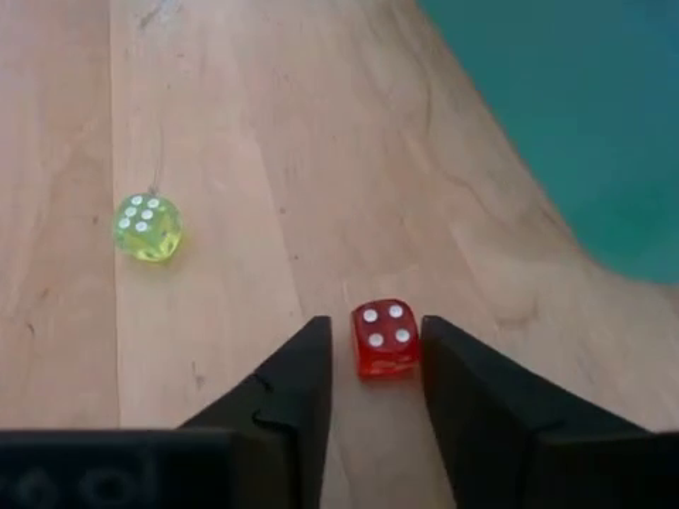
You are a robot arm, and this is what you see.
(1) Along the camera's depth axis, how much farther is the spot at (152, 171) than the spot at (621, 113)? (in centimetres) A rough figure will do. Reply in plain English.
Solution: Roughly 5 cm farther from the camera.
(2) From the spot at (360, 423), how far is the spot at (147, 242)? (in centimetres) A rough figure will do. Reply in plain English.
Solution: I get 7 cm.
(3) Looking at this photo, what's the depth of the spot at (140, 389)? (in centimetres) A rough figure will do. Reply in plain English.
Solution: Around 11 cm.
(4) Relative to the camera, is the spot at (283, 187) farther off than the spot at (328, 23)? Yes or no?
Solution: no
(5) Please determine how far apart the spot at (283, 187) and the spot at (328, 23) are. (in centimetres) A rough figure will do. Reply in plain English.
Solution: approx 10 cm
